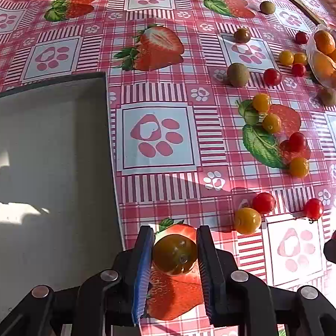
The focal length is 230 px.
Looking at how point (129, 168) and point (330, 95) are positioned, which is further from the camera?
point (330, 95)

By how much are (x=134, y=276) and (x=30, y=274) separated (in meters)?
0.146

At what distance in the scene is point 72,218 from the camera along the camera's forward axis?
0.595ft

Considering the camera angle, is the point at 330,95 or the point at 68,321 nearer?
the point at 68,321

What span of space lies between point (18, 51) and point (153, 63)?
20.0 cm

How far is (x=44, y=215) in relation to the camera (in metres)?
0.179

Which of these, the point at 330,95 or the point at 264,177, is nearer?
the point at 264,177

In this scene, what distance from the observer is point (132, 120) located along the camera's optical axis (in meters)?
0.218

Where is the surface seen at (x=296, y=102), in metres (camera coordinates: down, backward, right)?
(-0.083, -0.245, 0.159)

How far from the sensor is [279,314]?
0.204 feet

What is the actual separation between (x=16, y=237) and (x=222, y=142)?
217 millimetres

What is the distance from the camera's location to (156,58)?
0.245m

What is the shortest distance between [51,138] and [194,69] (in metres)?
0.172

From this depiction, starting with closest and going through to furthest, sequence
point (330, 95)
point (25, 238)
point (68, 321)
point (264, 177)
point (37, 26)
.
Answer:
1. point (68, 321)
2. point (25, 238)
3. point (264, 177)
4. point (330, 95)
5. point (37, 26)

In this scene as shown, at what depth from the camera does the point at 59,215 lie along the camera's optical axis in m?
0.181

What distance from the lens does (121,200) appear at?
19.4 centimetres

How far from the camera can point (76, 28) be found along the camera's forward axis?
258mm

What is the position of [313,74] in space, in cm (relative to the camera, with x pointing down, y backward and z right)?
(-14.0, -26.7, 21.3)

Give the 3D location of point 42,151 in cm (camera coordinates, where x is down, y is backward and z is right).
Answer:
(-1.7, -19.7, -12.1)

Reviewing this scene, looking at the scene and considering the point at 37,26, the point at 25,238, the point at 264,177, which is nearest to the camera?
the point at 25,238

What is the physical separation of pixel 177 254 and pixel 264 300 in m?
0.056

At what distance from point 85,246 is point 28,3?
43.2 cm

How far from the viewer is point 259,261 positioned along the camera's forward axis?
18.6 cm
